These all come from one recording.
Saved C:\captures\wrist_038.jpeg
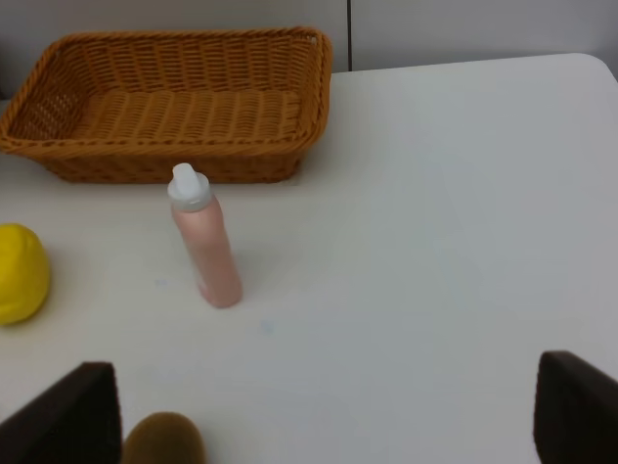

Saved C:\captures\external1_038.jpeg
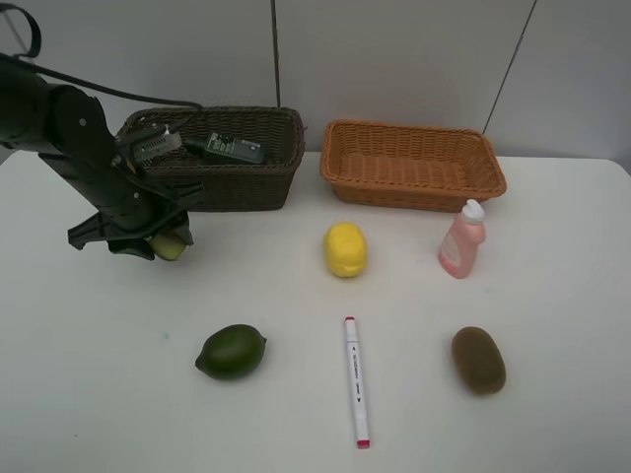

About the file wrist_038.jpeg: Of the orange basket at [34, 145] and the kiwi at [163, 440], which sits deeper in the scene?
the orange basket
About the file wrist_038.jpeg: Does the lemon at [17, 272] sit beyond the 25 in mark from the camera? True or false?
false
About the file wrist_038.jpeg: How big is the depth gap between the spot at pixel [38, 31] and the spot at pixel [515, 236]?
7.8 in
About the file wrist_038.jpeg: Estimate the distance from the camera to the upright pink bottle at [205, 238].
15.8 in
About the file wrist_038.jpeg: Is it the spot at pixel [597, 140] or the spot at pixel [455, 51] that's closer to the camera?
the spot at pixel [597, 140]
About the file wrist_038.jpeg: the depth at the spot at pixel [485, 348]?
16.4 in
